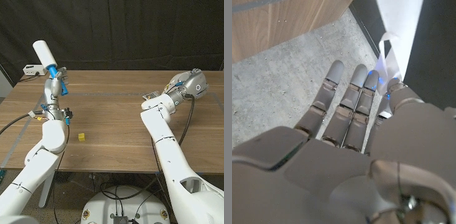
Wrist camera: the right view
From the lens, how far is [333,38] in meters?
0.64

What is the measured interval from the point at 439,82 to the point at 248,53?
659 mm

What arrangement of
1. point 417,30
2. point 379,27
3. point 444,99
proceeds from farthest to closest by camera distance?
point 379,27 > point 444,99 > point 417,30

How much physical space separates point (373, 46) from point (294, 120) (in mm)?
468

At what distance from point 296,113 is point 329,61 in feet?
0.82

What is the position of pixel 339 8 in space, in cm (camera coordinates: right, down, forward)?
(-1.1, -37.5, 56.3)

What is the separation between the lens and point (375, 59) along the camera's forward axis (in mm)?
700

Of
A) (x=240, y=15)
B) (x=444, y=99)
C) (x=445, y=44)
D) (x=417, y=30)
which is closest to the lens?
(x=240, y=15)

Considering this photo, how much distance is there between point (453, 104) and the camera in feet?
1.66

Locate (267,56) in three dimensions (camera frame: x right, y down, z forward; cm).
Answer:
(-25.6, -17.4, 51.7)

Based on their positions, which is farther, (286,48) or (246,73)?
(286,48)

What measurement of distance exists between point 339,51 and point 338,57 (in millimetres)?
27

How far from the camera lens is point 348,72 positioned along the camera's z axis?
66.2cm

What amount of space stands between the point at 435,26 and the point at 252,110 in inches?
24.91

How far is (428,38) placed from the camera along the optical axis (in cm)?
45.0

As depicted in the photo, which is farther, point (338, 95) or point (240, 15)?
point (338, 95)

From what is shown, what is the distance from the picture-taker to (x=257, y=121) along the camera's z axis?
1.594 feet

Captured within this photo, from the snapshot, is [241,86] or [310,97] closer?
[241,86]

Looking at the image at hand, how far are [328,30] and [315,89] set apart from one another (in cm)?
25.5

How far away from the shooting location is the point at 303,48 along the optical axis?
57.8cm

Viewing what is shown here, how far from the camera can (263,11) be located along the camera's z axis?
0.34m

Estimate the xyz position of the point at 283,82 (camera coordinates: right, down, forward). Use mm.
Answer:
(-211, -95, 534)

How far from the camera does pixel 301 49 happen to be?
574 millimetres
